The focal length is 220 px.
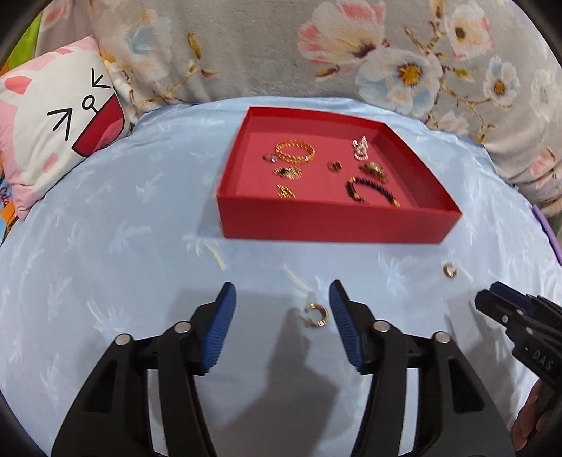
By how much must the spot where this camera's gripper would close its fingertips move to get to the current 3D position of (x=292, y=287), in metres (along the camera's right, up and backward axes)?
(0.008, -0.010, -0.029)

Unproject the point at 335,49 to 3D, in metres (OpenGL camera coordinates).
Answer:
(0.111, 0.367, -0.320)

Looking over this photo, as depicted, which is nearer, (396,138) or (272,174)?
(272,174)

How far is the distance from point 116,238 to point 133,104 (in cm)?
43.6

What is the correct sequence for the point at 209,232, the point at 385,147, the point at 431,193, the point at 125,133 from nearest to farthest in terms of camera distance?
the point at 209,232 → the point at 431,193 → the point at 385,147 → the point at 125,133

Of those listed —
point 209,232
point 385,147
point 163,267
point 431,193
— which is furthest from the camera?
point 385,147

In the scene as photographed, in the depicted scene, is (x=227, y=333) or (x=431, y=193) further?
(x=431, y=193)

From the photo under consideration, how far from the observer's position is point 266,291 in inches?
6.11

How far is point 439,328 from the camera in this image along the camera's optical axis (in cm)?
13.4

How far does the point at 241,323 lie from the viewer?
0.136m

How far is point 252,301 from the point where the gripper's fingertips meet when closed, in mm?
33

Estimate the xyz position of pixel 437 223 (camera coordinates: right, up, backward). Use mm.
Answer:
(156, 5, -174)

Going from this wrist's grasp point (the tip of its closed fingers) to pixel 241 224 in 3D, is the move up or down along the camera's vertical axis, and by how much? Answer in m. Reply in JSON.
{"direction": "up", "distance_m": 0.038}

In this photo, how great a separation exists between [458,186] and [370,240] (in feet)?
0.842

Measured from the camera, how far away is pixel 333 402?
0.100 metres

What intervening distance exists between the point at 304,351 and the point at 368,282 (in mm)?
79

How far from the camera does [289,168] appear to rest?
0.266m

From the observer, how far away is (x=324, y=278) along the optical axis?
167 mm

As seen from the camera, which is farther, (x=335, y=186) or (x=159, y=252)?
(x=335, y=186)

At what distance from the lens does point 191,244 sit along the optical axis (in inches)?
7.05

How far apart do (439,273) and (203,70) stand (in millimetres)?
544

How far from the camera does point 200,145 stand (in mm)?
307

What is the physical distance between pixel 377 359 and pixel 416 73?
553 mm

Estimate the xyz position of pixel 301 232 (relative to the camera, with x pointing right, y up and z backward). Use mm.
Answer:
(17, -4, -182)

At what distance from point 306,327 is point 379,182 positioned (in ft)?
0.720

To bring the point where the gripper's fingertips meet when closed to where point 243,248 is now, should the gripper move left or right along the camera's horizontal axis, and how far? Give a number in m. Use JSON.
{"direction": "left", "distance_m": 0.031}

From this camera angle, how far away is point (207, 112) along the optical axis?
0.362m
